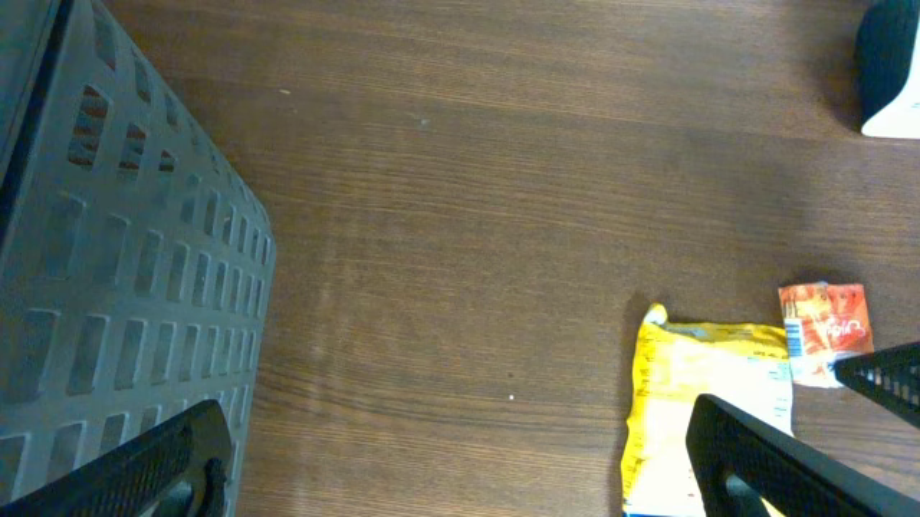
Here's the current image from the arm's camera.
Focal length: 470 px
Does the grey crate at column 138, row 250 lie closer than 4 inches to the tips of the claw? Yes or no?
no
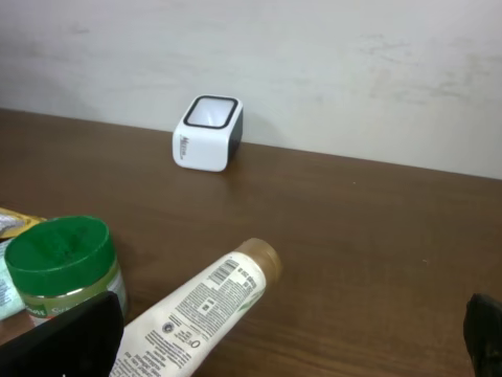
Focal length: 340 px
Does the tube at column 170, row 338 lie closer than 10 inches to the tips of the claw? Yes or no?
yes
